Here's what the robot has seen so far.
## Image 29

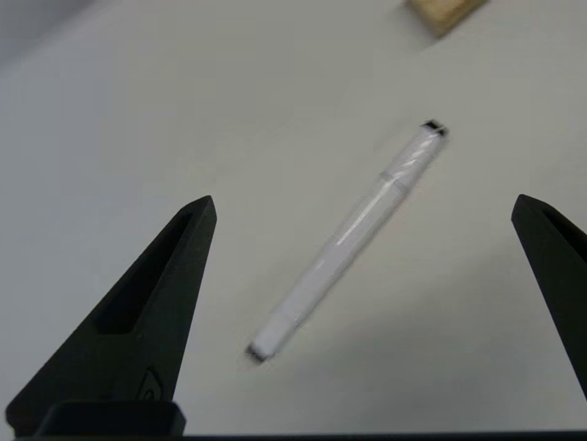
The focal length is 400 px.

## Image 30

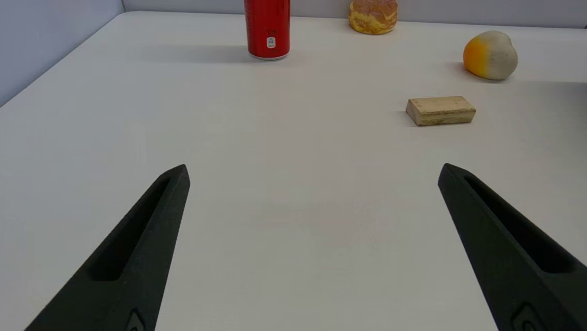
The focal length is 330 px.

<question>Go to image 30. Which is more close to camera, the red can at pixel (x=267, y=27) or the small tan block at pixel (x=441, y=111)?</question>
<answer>small tan block</answer>
